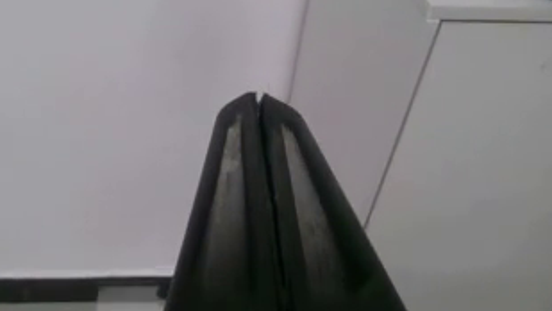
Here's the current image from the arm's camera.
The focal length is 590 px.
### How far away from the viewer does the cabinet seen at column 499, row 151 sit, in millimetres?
418

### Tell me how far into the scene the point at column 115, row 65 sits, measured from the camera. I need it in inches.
25.5

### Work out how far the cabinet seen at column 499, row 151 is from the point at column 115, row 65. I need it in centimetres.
41.7

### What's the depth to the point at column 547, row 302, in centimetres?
61.1

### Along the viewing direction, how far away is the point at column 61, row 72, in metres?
0.643

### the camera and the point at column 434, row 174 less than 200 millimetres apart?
No

